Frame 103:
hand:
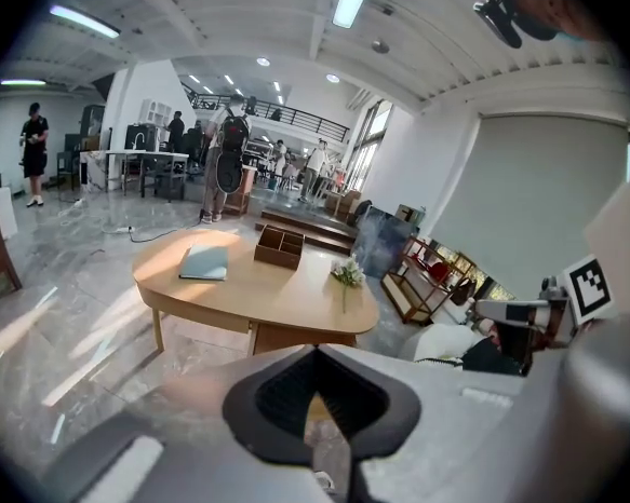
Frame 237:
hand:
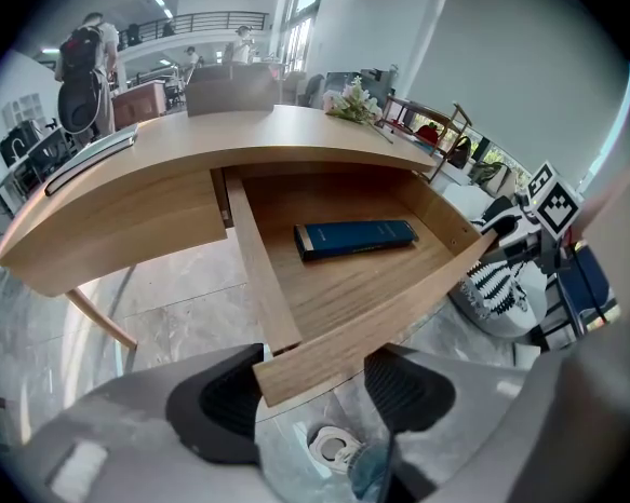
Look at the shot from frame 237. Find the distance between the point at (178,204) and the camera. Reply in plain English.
The estimated depth of the point at (178,204) from the camera is 0.144 m.
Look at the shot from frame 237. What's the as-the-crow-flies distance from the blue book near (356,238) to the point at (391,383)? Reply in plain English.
The real-world distance between the blue book near (356,238) and the point at (391,383) is approximately 0.148 m.
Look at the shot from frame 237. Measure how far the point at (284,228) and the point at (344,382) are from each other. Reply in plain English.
Measured in 3D, the distance from the point at (284,228) to the point at (344,382) is 0.440 m.
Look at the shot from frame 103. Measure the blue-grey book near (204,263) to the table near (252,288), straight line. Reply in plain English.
The segment joining the blue-grey book near (204,263) and the table near (252,288) has a length of 0.199 m.
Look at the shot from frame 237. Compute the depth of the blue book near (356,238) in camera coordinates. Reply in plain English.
Measured from the camera, the blue book near (356,238) is 0.188 m away.
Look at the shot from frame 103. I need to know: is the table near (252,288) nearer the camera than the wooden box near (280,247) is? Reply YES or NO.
YES
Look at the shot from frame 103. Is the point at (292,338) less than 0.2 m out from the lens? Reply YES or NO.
NO
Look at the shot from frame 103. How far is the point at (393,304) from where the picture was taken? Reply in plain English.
Relative to the camera, the point at (393,304) sits at a depth of 1.489 m.
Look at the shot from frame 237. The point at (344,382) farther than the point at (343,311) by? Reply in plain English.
Seen from the camera, the point at (344,382) lies further off than the point at (343,311) by about 0.216 m.
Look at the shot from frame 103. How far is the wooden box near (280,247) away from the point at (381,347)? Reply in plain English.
The direct distance between the wooden box near (280,247) and the point at (381,347) works out to 0.967 m.
